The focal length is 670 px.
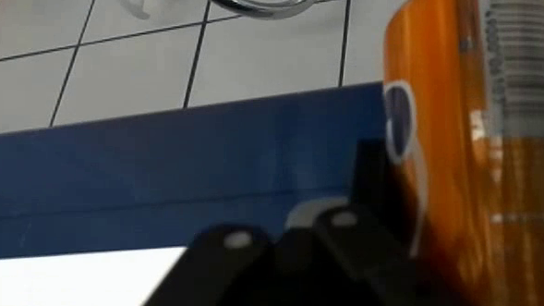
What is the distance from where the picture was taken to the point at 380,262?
4.15 inches

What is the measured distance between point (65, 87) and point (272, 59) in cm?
31.0

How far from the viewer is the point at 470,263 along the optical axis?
126 millimetres

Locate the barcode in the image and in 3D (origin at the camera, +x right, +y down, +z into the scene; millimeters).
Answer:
[527, 61], at (54, -19, 136)

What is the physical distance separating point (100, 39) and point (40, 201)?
0.657 m

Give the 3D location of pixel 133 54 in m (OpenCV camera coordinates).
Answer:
(-0.182, -0.134, 0.936)

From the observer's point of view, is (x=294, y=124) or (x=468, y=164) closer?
(x=468, y=164)

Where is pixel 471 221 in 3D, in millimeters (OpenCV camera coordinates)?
(39, 13, 129)

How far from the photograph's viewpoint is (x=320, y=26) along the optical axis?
0.815 meters

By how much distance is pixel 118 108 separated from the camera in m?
0.896

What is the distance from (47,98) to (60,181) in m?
0.637

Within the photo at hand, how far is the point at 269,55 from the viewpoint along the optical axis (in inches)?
32.63

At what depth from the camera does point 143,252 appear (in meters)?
0.321

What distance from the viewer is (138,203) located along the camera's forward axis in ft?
1.099

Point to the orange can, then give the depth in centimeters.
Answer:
(513, 144), 13.0 centimeters

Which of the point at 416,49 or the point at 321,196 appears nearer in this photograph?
the point at 416,49

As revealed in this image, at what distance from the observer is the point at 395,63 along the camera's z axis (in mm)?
158

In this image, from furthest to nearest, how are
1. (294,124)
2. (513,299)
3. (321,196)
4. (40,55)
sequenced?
(40,55), (294,124), (321,196), (513,299)

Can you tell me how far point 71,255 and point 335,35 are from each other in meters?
0.524
